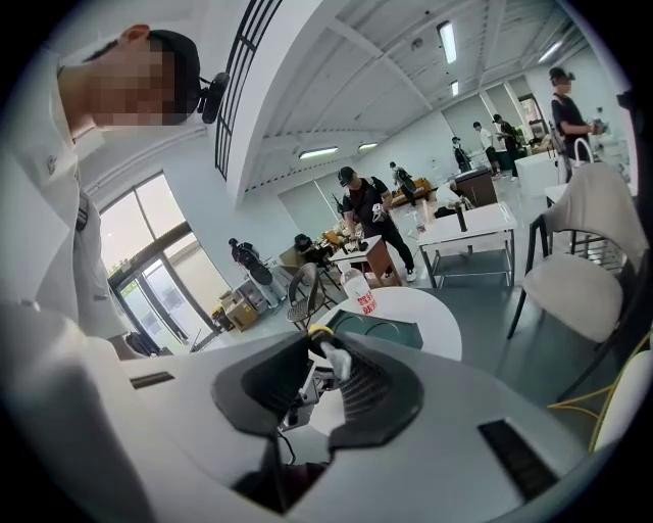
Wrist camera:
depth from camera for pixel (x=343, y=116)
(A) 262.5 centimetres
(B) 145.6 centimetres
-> (A)
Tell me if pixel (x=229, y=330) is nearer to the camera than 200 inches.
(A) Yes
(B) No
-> (A)
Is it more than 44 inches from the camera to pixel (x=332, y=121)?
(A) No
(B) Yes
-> (B)
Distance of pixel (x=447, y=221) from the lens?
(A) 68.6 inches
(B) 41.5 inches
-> (B)
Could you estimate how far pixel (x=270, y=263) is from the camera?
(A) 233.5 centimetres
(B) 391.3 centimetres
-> (B)
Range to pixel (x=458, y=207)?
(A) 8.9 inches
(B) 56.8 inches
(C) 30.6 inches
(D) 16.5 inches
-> (C)
